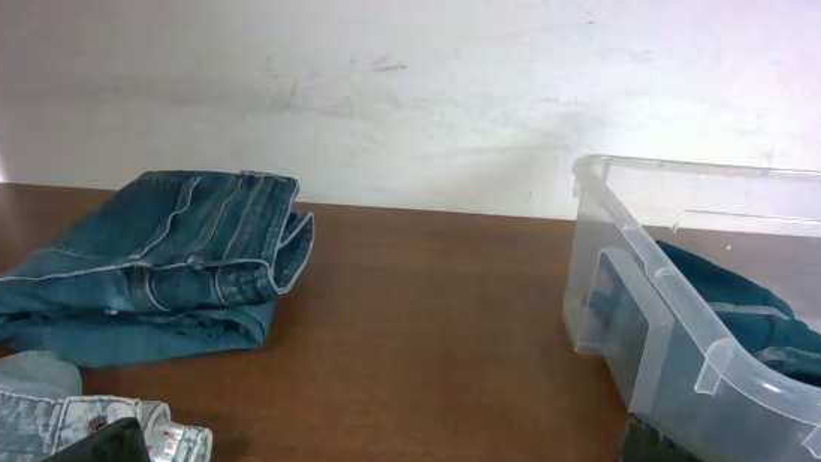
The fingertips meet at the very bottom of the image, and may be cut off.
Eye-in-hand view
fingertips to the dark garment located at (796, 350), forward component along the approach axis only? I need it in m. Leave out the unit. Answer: 0.175
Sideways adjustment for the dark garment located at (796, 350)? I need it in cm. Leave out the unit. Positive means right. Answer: 25.3
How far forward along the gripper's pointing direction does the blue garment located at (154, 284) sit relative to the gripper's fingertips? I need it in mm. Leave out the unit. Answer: 235
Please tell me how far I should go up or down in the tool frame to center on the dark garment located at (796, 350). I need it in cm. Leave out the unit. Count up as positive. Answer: -10.3
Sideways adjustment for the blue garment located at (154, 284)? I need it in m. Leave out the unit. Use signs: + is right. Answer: -0.167
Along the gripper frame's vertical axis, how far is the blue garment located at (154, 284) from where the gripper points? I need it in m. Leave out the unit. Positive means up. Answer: -0.090
